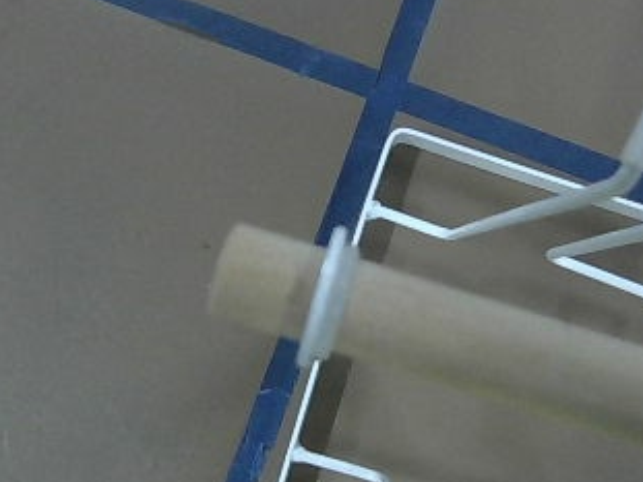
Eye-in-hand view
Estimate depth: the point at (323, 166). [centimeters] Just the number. 31
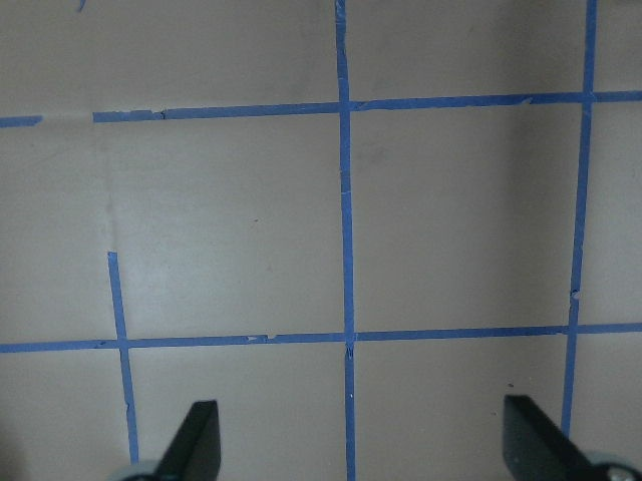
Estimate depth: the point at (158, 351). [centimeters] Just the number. 51
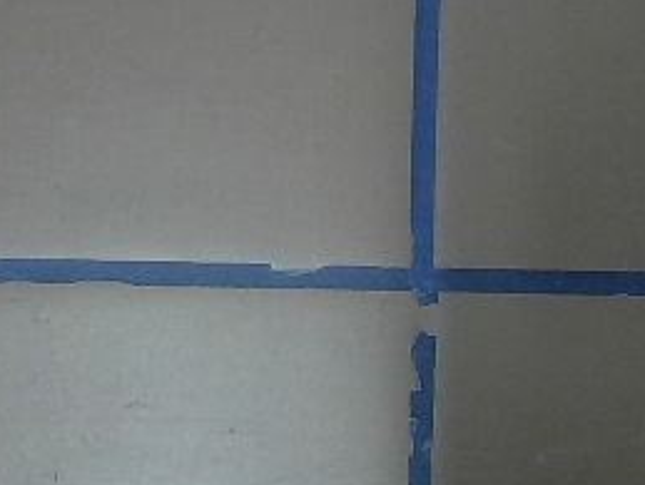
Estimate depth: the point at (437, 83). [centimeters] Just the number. 47
